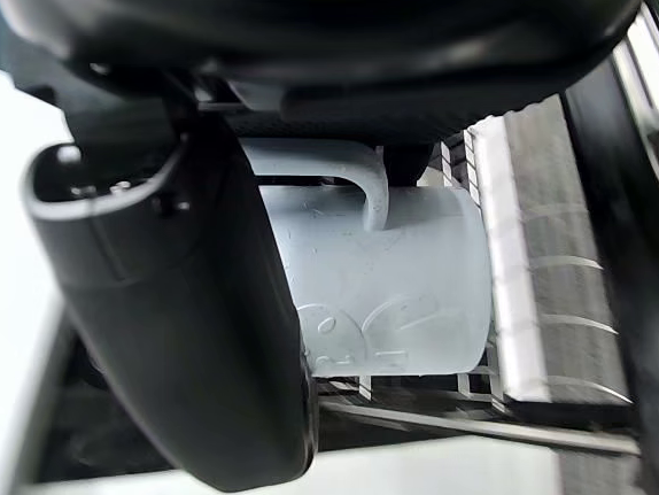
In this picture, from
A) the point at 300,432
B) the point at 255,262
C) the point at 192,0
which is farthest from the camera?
the point at 300,432

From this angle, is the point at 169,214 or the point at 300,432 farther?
the point at 300,432

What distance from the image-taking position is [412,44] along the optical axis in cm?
4.6

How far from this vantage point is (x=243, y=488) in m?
0.084

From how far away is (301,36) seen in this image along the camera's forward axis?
0.044 m

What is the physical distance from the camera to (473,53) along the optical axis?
4.7 cm

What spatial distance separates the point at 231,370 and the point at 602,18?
0.080 m

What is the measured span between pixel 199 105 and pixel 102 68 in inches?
0.52

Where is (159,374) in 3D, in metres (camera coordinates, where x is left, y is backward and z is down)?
(0.030, -0.061, 0.022)

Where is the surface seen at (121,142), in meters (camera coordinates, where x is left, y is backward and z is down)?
(0.031, -0.051, -0.015)

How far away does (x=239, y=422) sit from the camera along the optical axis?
0.073m

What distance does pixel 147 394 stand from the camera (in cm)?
6.3

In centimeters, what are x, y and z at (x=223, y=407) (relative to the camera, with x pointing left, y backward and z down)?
(2.1, -6.9, 3.1)

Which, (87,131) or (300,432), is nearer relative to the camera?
(87,131)

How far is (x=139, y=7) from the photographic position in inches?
1.61

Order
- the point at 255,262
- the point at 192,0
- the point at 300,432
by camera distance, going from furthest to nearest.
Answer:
the point at 300,432 > the point at 255,262 > the point at 192,0

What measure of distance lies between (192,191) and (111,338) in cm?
2.8

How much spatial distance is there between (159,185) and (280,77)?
0.023 m

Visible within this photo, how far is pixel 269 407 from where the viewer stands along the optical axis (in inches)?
2.95

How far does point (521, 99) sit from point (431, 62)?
20mm

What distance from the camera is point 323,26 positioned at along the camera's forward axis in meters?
0.043
